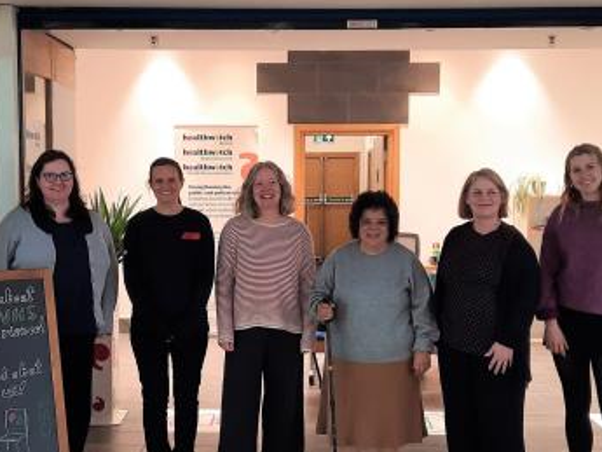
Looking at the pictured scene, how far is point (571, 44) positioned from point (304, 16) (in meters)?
2.00

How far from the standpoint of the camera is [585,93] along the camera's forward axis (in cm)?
748

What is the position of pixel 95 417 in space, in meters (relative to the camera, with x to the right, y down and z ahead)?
(-1.29, 1.19, 4.69)

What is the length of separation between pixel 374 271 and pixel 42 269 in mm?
1399

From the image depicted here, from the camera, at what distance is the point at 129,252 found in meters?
3.38

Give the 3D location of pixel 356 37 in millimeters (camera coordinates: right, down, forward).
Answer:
(399, -1362, 5410)

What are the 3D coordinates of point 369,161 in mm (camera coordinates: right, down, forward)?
(690, -667, 7763)

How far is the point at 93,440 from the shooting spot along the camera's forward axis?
443cm

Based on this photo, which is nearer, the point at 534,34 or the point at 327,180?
the point at 534,34

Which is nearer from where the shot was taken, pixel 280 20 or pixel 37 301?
pixel 37 301

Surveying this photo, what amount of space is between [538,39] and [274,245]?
2390 mm

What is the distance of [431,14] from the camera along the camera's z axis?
399 cm

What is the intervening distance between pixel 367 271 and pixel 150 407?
118 centimetres

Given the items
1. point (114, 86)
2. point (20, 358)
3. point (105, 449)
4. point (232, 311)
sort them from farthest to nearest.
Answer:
point (114, 86)
point (105, 449)
point (232, 311)
point (20, 358)

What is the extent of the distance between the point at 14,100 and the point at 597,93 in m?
5.72

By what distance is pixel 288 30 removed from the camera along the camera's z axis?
4.22 meters

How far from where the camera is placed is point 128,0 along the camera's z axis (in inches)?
146

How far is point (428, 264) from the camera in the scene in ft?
23.3

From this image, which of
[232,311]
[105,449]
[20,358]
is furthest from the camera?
[105,449]

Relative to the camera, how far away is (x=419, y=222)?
750cm

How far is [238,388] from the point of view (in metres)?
3.44

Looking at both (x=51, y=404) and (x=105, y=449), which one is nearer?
(x=51, y=404)

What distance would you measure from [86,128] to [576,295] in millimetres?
5262
